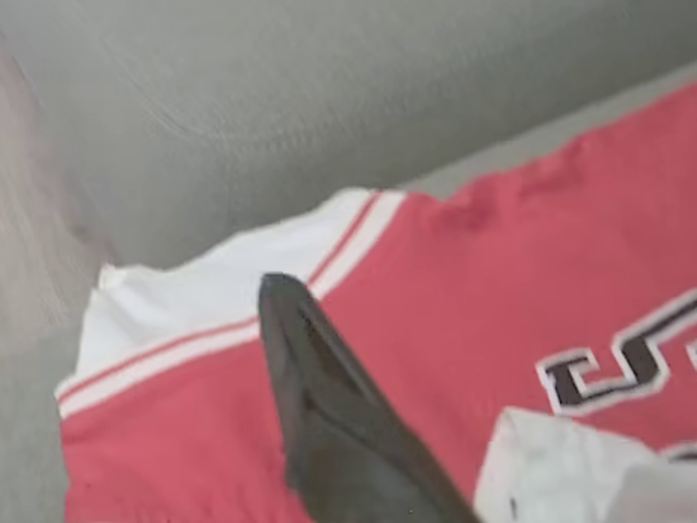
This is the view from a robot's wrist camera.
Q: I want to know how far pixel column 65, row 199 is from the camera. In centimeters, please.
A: about 94.6 cm
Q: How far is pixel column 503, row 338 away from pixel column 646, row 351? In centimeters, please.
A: about 3.8 cm
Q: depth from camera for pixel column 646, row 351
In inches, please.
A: about 9.8 in
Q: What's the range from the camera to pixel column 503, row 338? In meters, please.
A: about 0.256 m
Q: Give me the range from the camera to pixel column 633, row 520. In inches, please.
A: about 7.2 in
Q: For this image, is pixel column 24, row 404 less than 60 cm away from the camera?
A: yes
